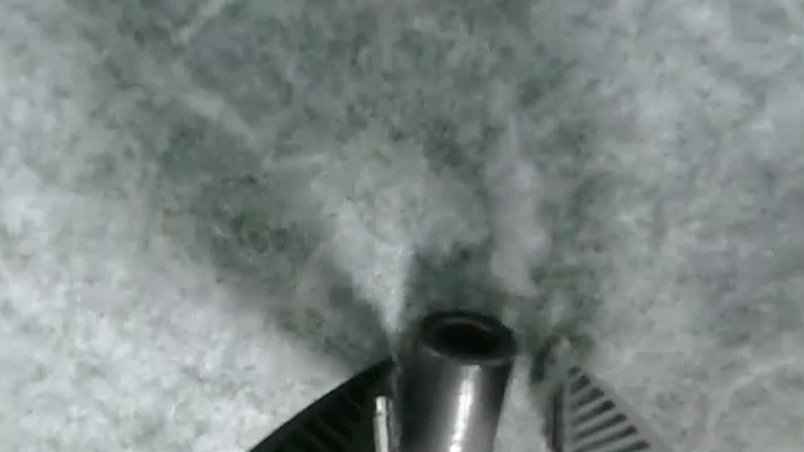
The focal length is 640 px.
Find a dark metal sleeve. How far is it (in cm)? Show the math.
Position in the image: (448, 415)
Edges: (392, 401), (498, 427)
Size in pixels = √((498 − 392)² + (427 − 401)²) = 109 px
Actual size ≈ 2.0 cm
Distance from the camera = focal length × actual size ÷ size in pixels = 640 × 2.0 ÷ 109 = 11.7 cm
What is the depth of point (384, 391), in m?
0.117
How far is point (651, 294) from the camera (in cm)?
11.2
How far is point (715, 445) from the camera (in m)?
0.125
